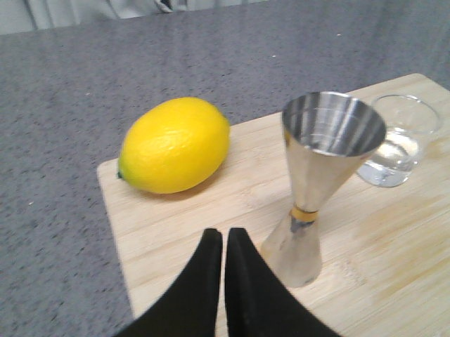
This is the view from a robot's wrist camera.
Which direction would be a mistaken instruction for sliding from the jigger over to the lemon in this image, left or right?
right
If this photo were rotated a quarter turn counterclockwise, would the lemon end up below or above the jigger?
below
